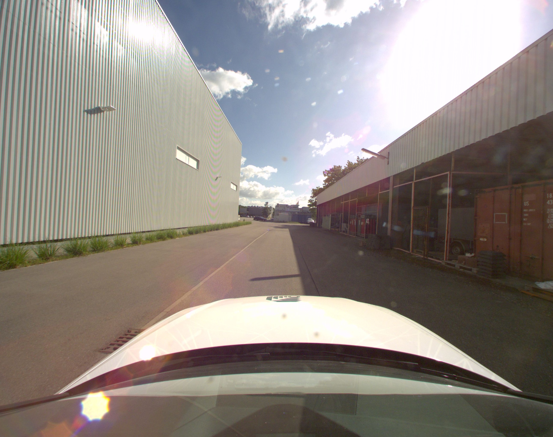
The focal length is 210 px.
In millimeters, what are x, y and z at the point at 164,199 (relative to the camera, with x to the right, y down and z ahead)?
(-8309, -1260, 14880)

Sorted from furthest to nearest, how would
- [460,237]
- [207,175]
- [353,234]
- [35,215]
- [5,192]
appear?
[207,175]
[353,234]
[460,237]
[35,215]
[5,192]

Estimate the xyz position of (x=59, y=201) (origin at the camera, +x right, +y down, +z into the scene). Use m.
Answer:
(-8.53, -0.61, 7.99)

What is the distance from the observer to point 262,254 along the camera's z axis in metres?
8.45

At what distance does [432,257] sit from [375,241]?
2676mm

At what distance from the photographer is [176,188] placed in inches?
642

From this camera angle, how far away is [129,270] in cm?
535

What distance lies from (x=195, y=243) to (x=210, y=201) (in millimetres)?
14213

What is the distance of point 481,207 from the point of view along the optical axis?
680 cm

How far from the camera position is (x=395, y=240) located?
10.9 m

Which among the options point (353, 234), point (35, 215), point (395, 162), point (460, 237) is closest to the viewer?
point (35, 215)

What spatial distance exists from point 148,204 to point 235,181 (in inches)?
859

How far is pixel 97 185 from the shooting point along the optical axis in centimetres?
956

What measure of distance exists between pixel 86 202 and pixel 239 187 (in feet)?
95.1

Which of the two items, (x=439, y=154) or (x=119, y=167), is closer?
(x=439, y=154)

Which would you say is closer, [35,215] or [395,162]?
[35,215]

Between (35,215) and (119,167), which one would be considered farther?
(119,167)

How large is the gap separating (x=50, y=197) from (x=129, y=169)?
166 inches

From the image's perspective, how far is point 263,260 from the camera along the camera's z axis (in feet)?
24.1

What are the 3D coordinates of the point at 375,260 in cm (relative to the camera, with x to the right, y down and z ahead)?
(358, 159, 776)

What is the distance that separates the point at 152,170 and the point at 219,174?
13.3 metres

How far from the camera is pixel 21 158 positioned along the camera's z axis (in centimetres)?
674

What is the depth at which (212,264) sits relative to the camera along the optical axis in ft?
21.3
